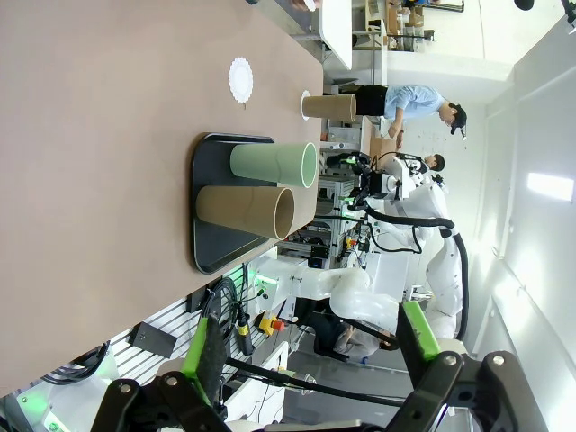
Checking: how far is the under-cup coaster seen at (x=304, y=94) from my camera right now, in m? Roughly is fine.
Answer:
0.99 meters
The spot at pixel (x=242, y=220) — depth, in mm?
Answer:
513 millimeters
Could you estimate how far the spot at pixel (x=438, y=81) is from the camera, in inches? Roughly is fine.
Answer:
147 inches
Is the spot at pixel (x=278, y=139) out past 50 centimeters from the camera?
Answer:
yes
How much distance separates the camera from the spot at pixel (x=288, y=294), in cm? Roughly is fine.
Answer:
113 centimeters
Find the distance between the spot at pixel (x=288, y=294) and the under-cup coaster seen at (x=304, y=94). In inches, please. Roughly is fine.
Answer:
27 inches
